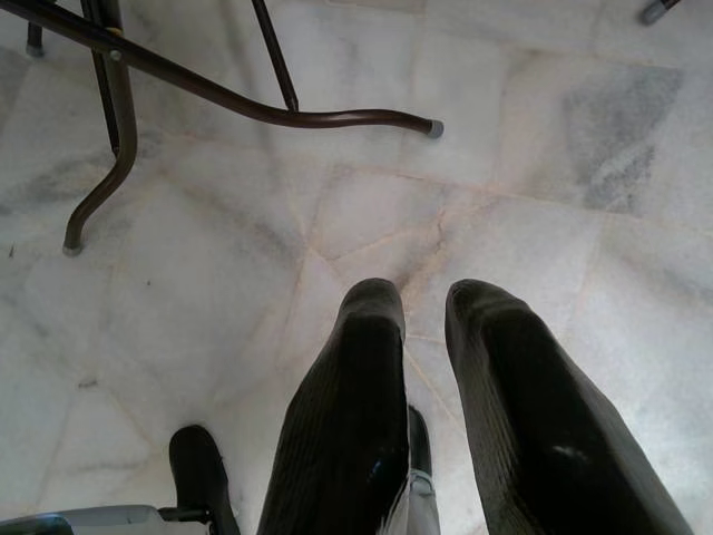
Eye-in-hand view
For this image, determine the depth of the spot at pixel x=491, y=511. Report lengths in inches. Answer in JSON. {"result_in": 2.7}
The spot at pixel x=167, y=407 — depth? Report lengths in inches. Answer in JSON. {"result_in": 26.9}
What depth does the camera see the spot at pixel x=217, y=478 at? Report lengths in inches. Answer in JSON. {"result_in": 24.7}
What is the depth value of the spot at pixel x=45, y=476? Report lengths in inches. Answer in JSON. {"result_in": 27.0}
At what distance from the camera does the spot at pixel x=670, y=135 appear? Report lengths in inches. Answer in JSON. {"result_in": 26.9}
What's the distance between the spot at pixel x=560, y=134 and the spot at pixel x=167, y=407? Report lengths in inches. Answer in JSON. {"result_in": 29.3}
